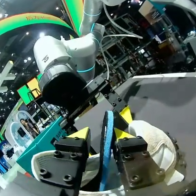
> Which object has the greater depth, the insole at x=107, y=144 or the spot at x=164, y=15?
spot at x=164, y=15
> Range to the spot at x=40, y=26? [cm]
337.6
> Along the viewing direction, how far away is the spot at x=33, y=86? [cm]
588.2
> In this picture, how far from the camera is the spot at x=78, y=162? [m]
0.064
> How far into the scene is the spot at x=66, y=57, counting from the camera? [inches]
8.6
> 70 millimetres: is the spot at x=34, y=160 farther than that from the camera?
yep
